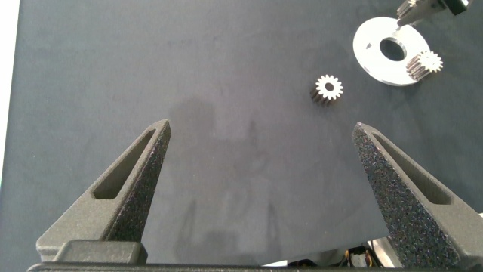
In reality, the gear at (327, 91) is 3.7 centimeters wide.
Seen from the camera, the gear at (327, 91) lies at a depth of 36.9 centimeters.
